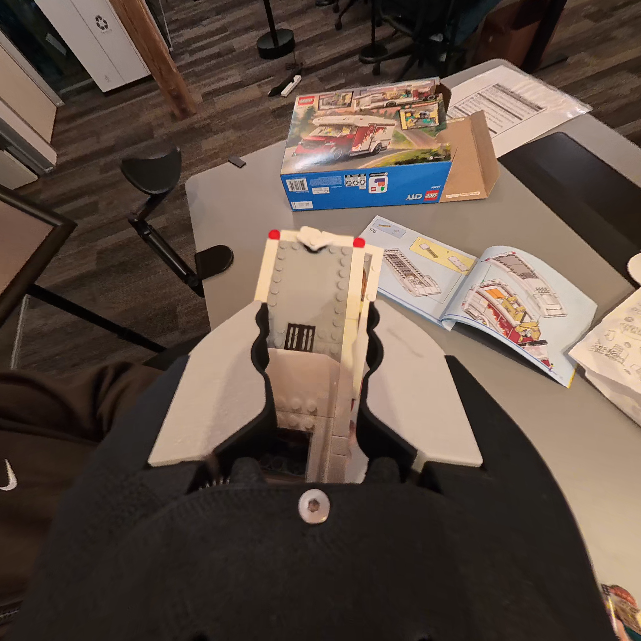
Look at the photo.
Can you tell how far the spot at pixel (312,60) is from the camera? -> The camera is 2.46 m from the spot at pixel (312,60).
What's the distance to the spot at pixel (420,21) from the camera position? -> It's roughly 1.64 m from the lens.
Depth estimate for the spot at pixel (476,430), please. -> Close to 0.07 m.
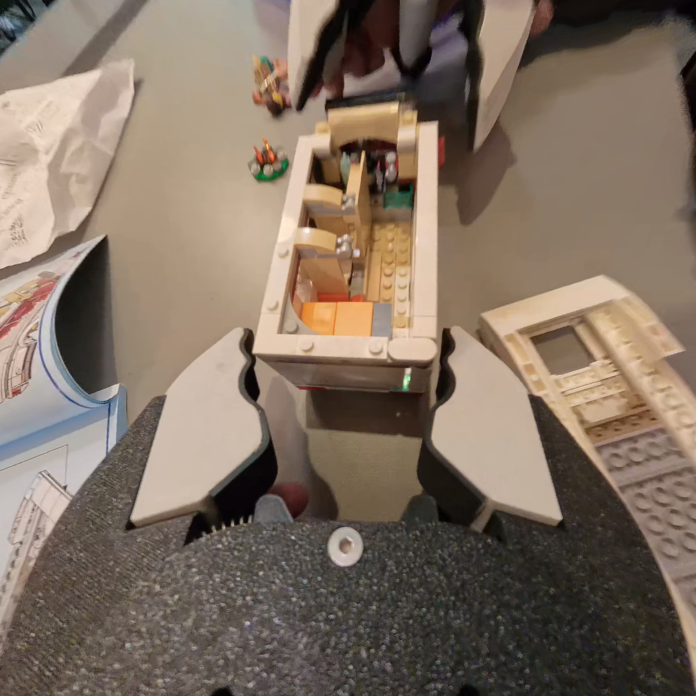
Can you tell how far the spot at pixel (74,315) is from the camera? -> The camera is 0.21 m from the spot at pixel (74,315).
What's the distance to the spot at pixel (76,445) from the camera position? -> It's roughly 0.17 m from the lens.
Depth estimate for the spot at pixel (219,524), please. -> Close to 0.06 m.
